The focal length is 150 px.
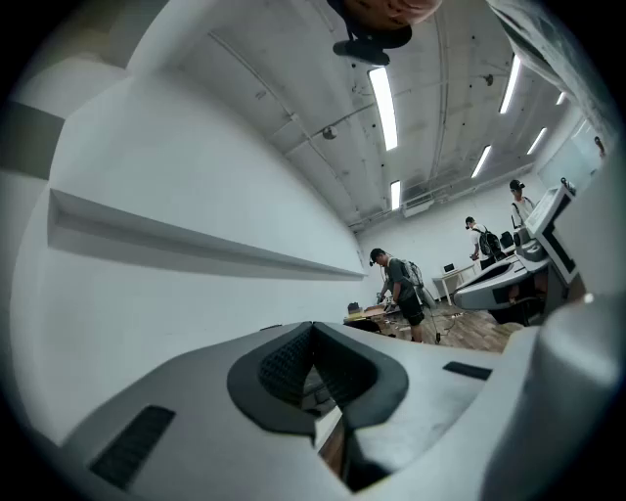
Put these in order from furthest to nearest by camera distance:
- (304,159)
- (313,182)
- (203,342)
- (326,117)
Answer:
(313,182), (304,159), (326,117), (203,342)

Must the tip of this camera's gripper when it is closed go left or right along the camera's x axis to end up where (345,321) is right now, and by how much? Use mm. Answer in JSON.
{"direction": "right", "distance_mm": 509}

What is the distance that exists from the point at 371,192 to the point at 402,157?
1.171 meters

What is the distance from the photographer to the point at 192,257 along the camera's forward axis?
66.7cm

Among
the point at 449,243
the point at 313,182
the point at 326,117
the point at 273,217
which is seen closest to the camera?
the point at 273,217

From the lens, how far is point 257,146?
1425 millimetres

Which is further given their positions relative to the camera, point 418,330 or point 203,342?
point 418,330

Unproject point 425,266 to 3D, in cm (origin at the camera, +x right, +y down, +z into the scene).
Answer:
(350.1, 51.7, 390.6)

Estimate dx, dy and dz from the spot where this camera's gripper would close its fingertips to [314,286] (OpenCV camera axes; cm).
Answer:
(1.7, 38.1, 162.6)

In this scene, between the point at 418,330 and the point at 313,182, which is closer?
the point at 418,330

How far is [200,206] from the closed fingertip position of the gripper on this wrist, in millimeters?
848

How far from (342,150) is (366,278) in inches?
146.30

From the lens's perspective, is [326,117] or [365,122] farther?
[365,122]

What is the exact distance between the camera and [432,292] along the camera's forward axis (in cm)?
364.6

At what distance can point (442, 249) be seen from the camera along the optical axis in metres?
3.729

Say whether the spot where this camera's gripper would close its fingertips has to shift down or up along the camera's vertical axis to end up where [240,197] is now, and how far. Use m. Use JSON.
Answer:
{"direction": "up", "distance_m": 0.422}

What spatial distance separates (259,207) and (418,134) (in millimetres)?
3598

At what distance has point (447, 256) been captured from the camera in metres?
3.610

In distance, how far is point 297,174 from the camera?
225.0 cm

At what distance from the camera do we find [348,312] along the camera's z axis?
2.422 meters

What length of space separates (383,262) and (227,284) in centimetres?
200.5

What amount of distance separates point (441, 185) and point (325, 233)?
4.434 meters

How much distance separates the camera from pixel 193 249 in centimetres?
68.4

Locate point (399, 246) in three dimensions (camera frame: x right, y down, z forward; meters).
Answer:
(2.869, -0.126, 4.470)

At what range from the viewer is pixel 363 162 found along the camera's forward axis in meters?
2.762

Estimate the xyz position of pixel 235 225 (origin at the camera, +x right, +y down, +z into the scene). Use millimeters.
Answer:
(-466, -147, 830)

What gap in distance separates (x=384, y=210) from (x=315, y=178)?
110.82 inches
